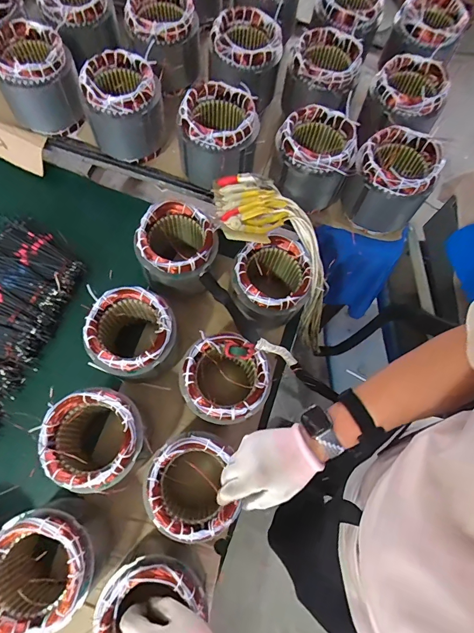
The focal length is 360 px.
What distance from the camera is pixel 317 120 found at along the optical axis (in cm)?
72.5

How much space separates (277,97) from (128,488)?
3.043 feet

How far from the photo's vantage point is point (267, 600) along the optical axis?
4.537 feet

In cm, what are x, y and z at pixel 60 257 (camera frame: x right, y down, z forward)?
(-38.1, -12.6, 78.4)

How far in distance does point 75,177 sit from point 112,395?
57.4 cm

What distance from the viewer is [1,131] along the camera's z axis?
2.732ft

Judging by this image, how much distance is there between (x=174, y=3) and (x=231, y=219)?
1.983 feet

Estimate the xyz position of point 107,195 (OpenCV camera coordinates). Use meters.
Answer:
(-0.308, -0.287, 0.868)

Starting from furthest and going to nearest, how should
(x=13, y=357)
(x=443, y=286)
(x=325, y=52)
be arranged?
(x=443, y=286) > (x=325, y=52) > (x=13, y=357)

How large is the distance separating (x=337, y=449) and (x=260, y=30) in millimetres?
867

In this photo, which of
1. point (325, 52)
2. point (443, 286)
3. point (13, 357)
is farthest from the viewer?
point (443, 286)

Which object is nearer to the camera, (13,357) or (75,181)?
(13,357)

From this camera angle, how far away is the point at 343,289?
3.057ft

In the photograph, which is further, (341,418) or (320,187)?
(320,187)

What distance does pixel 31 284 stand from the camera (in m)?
0.74

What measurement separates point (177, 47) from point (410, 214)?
617 mm

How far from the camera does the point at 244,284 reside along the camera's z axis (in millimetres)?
649

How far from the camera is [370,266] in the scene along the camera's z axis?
84.8 cm

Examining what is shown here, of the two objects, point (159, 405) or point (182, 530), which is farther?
point (159, 405)

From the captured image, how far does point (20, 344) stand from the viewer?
28.04 inches

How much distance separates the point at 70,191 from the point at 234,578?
1.45m

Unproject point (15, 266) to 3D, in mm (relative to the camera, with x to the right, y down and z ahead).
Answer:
(-460, -103, 754)

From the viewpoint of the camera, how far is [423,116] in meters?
0.75
